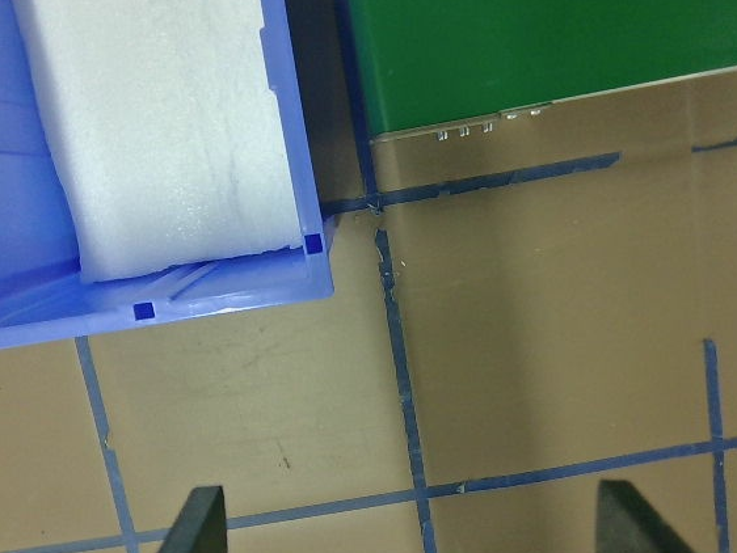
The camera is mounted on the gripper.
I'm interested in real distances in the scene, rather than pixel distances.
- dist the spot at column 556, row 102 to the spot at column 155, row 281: 28 cm
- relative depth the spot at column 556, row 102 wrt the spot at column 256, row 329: -9 cm
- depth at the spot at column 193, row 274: 40 cm
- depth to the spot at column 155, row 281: 41 cm
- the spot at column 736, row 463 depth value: 50 cm
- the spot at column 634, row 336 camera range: 48 cm
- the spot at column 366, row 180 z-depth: 45 cm
